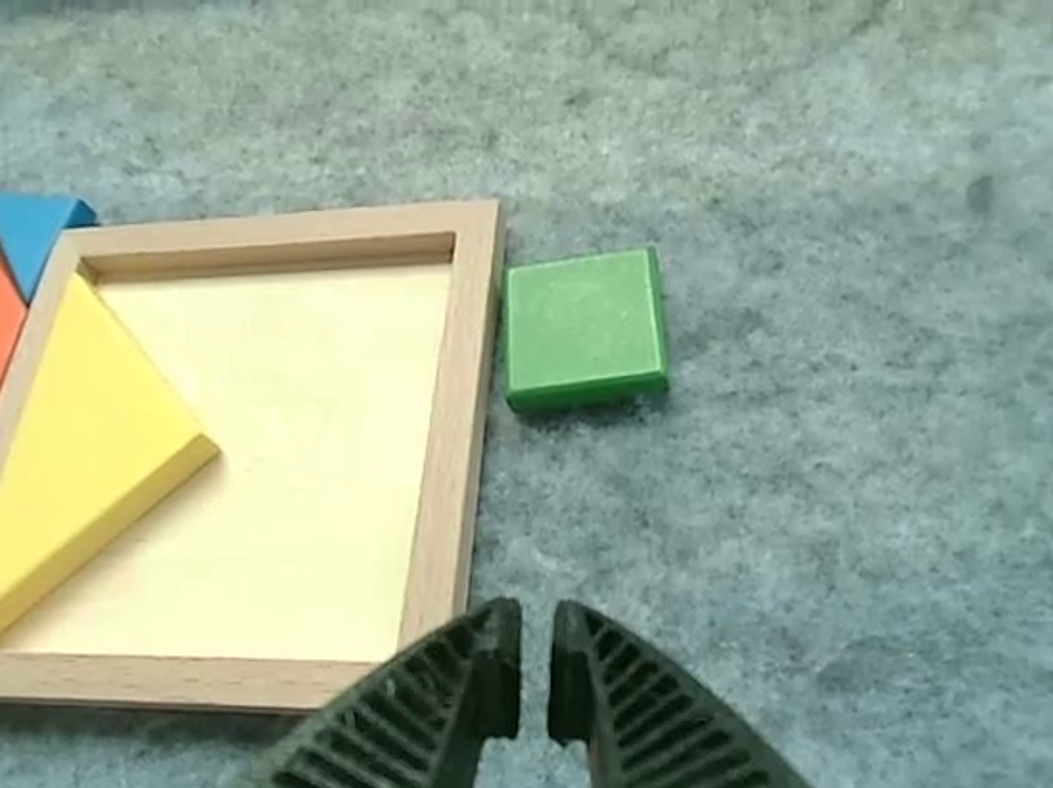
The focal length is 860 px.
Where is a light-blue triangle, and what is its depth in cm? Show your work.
Position in the image: (25, 221)
Edges: (3, 249), (91, 211)
Size in pixels = √((91 - 3)² + (249 - 211)²) = 96 px
Actual size ≈ 2.4 cm
Distance from the camera = focal length × actual size / size in pixels = 860 × 2.4 / 96 = 21.5 cm
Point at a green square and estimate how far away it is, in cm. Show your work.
Position in the image: (584, 317)
Edges: (507, 341), (664, 319)
Size in pixels = √((664 - 507)² + (341 - 319)²) = 159 px
Actual size ≈ 3.4 cm
Distance from the camera = focal length × actual size / size in pixels = 860 × 3.4 / 159 = 18.4 cm
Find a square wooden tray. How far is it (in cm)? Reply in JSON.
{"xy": [325, 336], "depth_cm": 20.8}
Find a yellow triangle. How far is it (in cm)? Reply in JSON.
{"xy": [106, 441], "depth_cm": 19.4}
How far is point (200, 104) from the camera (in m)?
0.25
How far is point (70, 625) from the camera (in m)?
0.19
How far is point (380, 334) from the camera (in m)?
0.20
